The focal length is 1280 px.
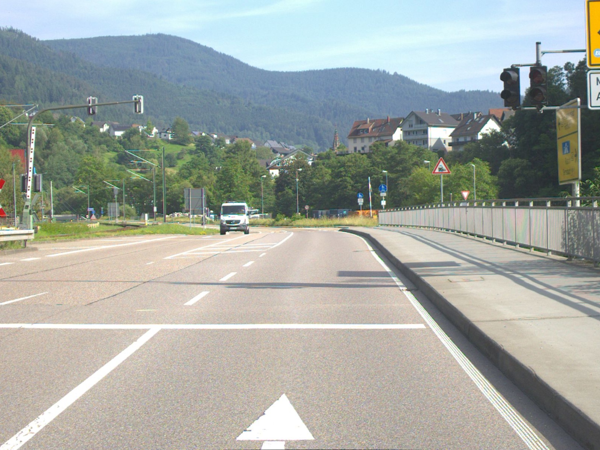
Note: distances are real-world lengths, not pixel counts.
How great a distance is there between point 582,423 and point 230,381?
373 cm

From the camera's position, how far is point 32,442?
27.2 feet

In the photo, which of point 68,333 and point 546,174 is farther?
point 546,174

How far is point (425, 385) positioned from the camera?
10.8m

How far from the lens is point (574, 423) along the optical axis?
8.52m

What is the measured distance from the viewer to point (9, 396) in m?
10.2

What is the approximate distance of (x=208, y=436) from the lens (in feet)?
27.8

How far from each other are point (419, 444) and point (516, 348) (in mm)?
3719

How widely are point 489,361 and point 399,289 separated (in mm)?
9481

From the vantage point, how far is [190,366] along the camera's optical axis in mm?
11953

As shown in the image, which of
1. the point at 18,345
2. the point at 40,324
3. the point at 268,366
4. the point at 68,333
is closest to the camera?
the point at 268,366

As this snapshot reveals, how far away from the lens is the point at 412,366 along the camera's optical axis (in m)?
12.1

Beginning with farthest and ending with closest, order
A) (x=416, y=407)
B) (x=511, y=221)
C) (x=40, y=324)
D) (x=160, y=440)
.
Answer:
(x=511, y=221)
(x=40, y=324)
(x=416, y=407)
(x=160, y=440)

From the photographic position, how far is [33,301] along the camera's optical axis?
19.6 meters

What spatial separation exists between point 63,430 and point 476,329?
21.2 feet

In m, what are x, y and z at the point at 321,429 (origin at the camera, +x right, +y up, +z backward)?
(0.15, -1.38, -8.73)

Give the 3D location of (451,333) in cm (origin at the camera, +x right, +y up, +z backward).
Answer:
(174, -124, -1478)

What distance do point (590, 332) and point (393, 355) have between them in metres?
2.00

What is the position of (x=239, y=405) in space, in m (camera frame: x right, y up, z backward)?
(-0.45, -1.35, -9.70)

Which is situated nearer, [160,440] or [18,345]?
[160,440]

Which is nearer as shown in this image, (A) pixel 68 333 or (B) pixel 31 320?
(A) pixel 68 333

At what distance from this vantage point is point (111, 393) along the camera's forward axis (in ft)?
34.5

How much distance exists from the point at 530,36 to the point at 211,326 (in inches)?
311
